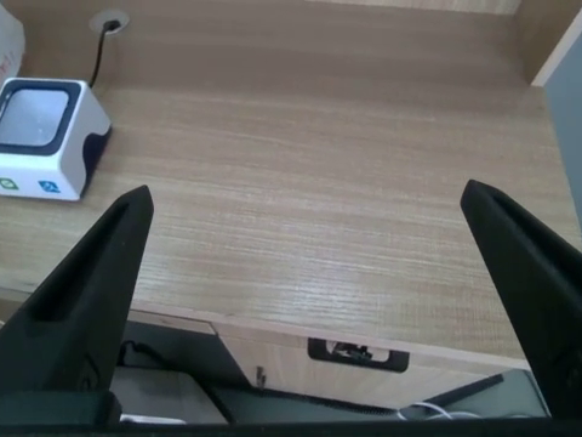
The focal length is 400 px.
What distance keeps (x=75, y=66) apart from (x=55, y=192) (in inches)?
8.66

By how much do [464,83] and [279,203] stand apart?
28.7cm

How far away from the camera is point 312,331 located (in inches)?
13.63

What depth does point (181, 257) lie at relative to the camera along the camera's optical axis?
0.37 meters

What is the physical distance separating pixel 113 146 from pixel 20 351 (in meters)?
0.41

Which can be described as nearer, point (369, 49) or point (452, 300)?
point (452, 300)

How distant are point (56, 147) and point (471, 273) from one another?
15.93 inches

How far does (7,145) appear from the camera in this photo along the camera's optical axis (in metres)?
0.36

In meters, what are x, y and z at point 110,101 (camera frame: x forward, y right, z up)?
(0.472, -0.221, 0.144)

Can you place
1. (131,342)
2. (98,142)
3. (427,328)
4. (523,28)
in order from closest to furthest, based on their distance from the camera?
(427,328), (98,142), (523,28), (131,342)

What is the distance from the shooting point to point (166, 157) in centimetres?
42.9

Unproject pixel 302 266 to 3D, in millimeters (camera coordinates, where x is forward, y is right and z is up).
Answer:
(367, 10, -44)

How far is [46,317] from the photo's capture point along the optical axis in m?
0.08

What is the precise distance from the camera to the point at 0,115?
37.6 cm

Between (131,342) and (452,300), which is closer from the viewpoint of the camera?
(452,300)

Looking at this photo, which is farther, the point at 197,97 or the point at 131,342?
the point at 131,342

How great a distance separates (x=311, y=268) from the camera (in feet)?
1.20

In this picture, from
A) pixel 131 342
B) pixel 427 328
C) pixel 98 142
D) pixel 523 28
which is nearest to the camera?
pixel 427 328

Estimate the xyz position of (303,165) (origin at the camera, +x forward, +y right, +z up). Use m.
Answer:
(0.424, 0.013, 0.057)

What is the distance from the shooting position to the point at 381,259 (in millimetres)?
374

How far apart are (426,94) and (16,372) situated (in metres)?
0.50

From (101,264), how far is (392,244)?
12.74 inches

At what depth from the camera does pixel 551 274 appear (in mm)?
87
